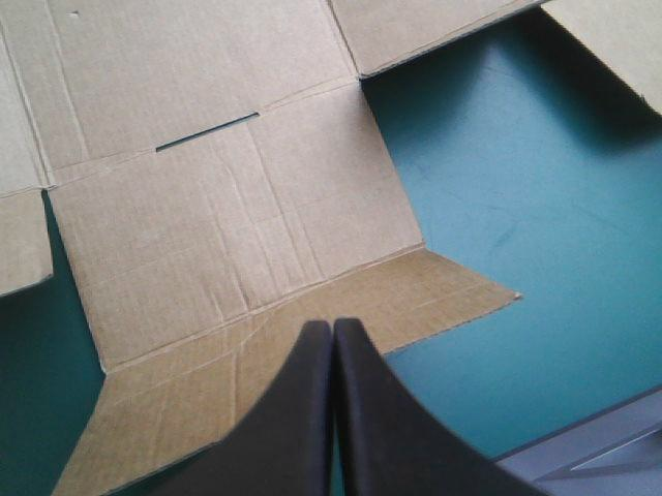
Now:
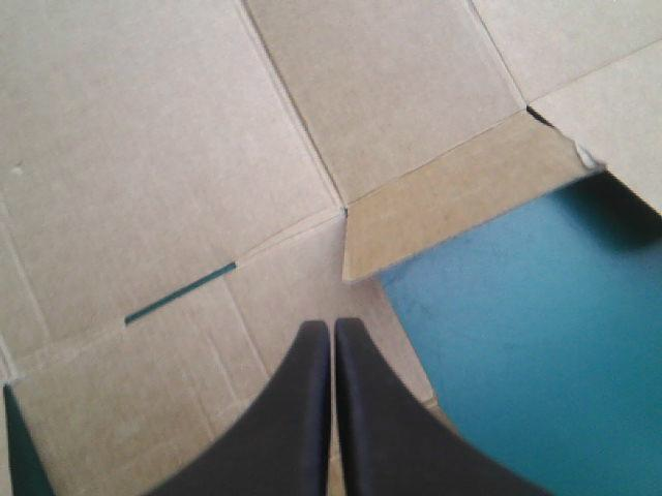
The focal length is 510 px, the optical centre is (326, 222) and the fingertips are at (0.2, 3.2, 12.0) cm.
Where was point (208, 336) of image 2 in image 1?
[229, 168]
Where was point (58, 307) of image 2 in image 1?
[98, 131]
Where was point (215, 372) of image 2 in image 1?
[232, 198]
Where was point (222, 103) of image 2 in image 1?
out of view
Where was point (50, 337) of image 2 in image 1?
[87, 155]
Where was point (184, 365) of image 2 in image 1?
[205, 189]
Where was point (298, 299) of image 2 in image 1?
[311, 147]
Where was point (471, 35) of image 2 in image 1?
out of view
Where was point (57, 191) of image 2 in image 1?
[107, 36]
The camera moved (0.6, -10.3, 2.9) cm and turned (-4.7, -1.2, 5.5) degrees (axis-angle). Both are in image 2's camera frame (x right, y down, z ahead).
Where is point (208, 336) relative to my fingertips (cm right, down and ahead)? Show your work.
Same point in image 1: (229, 168)
Lens distortion: small
Without the rotation = (229, 168) rotated by (4.7, 1.2, -5.5) degrees = (232, 135)
Disparity in y = 135 - 336 = -201 px
Pixels from centre = 135 - 222 = -87 px
Depth = (focal length * move down - pixels from centre * move ahead) / disparity = (510 * (-10.3) - (-87) * 2.9) / (-201) = (-5253 - (-252.3)) / (-201) = -5000.7 / (-201) = 24.9 cm
Right of the camera = (x - centre x) * depth / focal length = (208 - 326) * 24.9 / 510 = -5.8 cm
Down from the camera = (y - centre y) * depth / focal length = (336 - 222) * 24.9 / 510 = 5.6 cm
From the fingertips = (right, down, depth) - fingertips = (-5.8, 5.6, 24.9) - (0.2, 3.2, 12.0) = (-6.0, 2.4, 12.9) cm
Between the fingers? no
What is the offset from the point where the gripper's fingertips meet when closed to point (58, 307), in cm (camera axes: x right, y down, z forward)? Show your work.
Same point in image 1: (98, 131)
Lens distortion: small
Without the rotation = (98, 131) rotated by (4.7, 1.2, -5.5) degrees = (97, 110)
Disparity in y = 110 - 307 = -197 px
Pixels from centre = 110 - 222 = -112 px
Depth = (focal length * move down - pixels from centre * move ahead) / disparity = (510 * (-10.3) - (-112) * 2.9) / (-197) = (-5253 - (-324.8)) / (-197) = -4928.2 / (-197) = 25.0 cm
Right of the camera: about -13.0 cm
Down from the camera: about 4.1 cm
From the fingertips = (right, down, depth) - fingertips = (-13.0, 4.1, 25.0) - (0.2, 3.2, 12.0) = (-13.2, 0.9, 13.0) cm
Between the fingers? no
